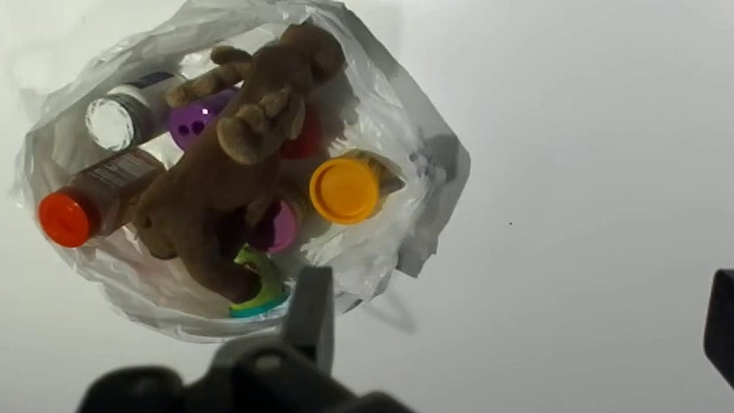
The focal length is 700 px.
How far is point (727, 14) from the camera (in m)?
0.454
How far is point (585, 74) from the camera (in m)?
0.493
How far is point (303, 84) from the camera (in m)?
0.467
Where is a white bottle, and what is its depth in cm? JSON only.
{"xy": [126, 114], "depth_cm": 50.6}
